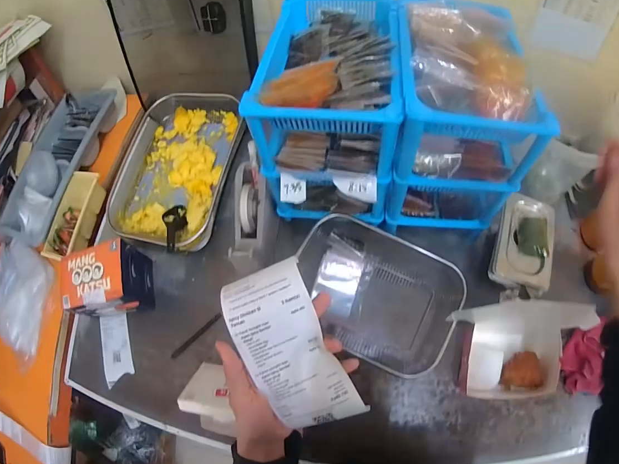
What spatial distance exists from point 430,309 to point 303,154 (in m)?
0.349

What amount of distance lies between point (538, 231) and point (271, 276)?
476 mm

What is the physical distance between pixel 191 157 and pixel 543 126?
26.95 inches

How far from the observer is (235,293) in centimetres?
30.9

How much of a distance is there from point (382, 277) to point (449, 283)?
0.126m

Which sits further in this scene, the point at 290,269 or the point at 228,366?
the point at 290,269

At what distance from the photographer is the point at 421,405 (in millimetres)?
520

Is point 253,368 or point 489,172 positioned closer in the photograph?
point 253,368

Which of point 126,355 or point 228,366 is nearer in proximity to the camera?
point 228,366

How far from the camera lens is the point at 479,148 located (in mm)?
501

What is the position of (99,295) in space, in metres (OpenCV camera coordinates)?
(-0.381, 0.120, 0.526)

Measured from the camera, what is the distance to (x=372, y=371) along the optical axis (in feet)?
1.823

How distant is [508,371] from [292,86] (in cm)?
56.0

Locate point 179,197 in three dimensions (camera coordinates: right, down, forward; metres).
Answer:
(-0.284, -0.069, 0.709)

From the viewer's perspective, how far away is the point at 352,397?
0.955 ft

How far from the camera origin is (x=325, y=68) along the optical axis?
37.8cm

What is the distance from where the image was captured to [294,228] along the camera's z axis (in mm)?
677

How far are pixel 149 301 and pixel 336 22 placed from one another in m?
0.618

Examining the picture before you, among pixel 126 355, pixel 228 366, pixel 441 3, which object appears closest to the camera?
pixel 228 366

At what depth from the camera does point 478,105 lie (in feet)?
1.246

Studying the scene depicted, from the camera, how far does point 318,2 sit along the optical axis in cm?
51.0

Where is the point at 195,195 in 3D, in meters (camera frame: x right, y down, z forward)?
(-0.247, -0.075, 0.712)

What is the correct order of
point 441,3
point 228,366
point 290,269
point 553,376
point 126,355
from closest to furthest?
point 228,366
point 290,269
point 441,3
point 553,376
point 126,355
